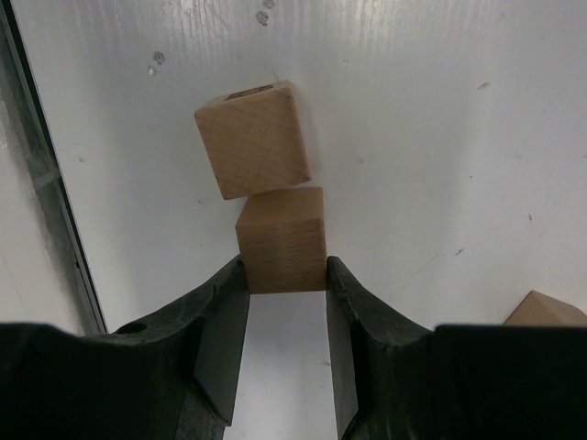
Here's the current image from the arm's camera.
What is the projected distance from the fingertips to the metal rail located at (41,183) along the approach direction? Answer: Approximately 0.7 inches
Is the metal rail located at (41,183) rightward of where the gripper currently is? Answer: No
